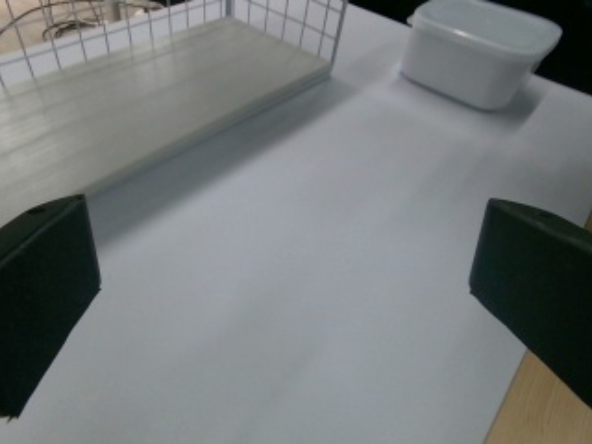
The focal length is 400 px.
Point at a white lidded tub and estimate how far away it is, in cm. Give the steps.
Position in the image: (480, 47)
Edge pixels: (411, 30), (532, 71)
Apparent size = sqrt((532 - 411)^2 + (71 - 30)^2) = 128 px
True size ≈ 11.6 cm
Depth = focal length * true size / apparent size = 400 * 11.6 / 128 = 36.2 cm
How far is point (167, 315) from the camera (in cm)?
22.1
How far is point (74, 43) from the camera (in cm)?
38.7
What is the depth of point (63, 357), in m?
0.20
